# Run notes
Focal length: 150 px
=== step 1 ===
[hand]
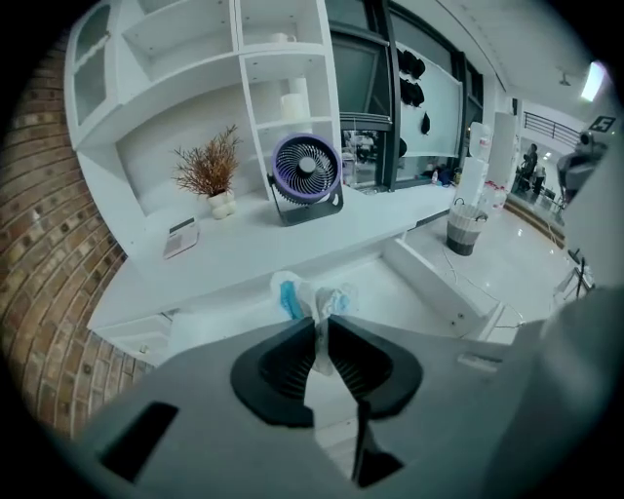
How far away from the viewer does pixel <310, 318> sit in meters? 0.100
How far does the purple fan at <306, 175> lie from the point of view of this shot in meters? 0.293
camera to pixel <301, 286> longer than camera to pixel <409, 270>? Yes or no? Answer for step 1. No.
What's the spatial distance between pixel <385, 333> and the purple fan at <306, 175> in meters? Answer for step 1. 0.304
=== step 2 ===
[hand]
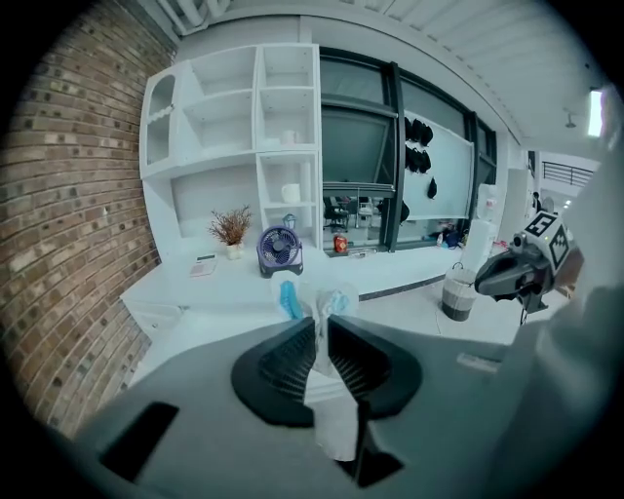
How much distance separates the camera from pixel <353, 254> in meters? 1.521
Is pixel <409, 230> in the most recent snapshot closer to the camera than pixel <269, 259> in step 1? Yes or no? No.
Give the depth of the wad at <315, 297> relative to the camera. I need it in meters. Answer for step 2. 0.113
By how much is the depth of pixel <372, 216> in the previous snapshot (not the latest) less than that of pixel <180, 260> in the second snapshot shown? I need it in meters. 0.330
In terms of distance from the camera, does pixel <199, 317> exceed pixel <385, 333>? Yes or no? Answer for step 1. Yes.
